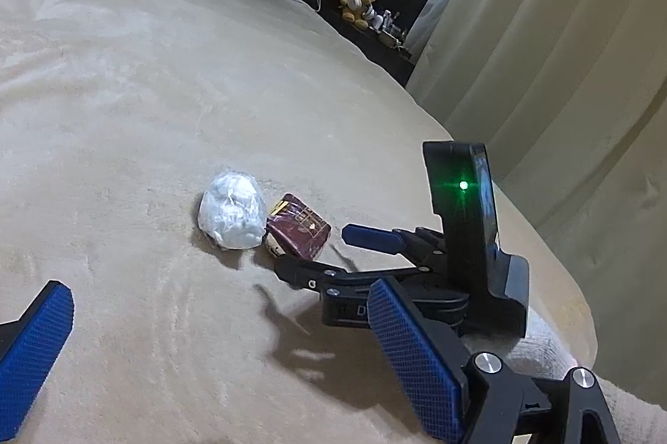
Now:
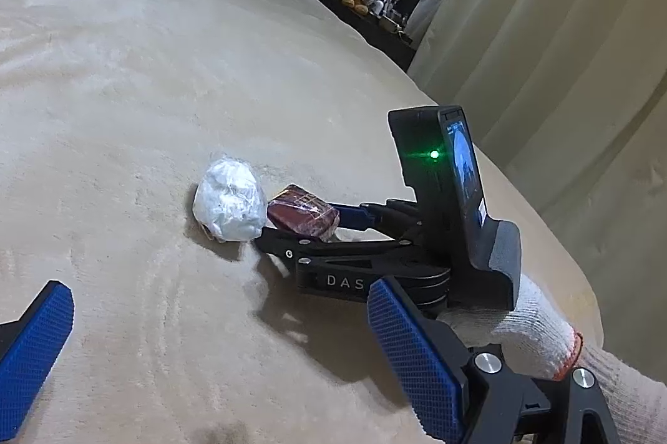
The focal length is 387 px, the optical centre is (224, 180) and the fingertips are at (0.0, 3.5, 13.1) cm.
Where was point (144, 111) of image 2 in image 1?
[152, 125]
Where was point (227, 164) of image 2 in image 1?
[229, 177]
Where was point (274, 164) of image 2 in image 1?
[276, 178]
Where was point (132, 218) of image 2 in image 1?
[143, 228]
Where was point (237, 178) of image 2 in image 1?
[238, 189]
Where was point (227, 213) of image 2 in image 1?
[228, 221]
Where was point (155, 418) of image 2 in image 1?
[167, 412]
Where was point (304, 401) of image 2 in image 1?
[303, 400]
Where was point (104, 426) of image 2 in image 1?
[120, 418]
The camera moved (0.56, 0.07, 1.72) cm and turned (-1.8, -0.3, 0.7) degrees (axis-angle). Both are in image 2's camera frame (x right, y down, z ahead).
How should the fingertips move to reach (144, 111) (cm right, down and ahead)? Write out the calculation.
Same point in image 1: (152, 125)
Lens distortion: small
Corrected for the turn = (152, 125) rotated by (1.8, 0.3, -0.7) degrees = (153, 113)
Parallax in x = 153 − 144 = 9 px, too small to triangulate
Depth ≈ 32.4 cm
Right of the camera ≈ -6.9 cm
Down from the camera ≈ -6.0 cm
From the fingertips = (right, down, depth) − fingertips = (-6.9, -6.0, 32.4) − (0.0, 3.5, 13.1) = (-6.9, -9.5, 19.3) cm
Between the fingers? no
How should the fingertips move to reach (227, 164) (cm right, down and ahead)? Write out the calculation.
Same point in image 1: (229, 177)
Lens distortion: small
Corrected for the turn = (229, 177) rotated by (1.8, 0.3, -0.7) degrees = (231, 165)
Parallax in x = 231 − 227 = 4 px, too small to triangulate
Depth ≈ 25.9 cm
Right of the camera = (x − centre x) × depth ÷ focal length = (227 − 224) × 25.9 ÷ 387 = 0.2 cm
Down from the camera = (y − centre y) × depth ÷ focal length = (164 − 180) × 25.9 ÷ 387 = -1.1 cm
From the fingertips = (right, down, depth) − fingertips = (0.2, -1.1, 25.9) − (0.0, 3.5, 13.1) = (0.2, -4.6, 12.8) cm
Between the fingers? no
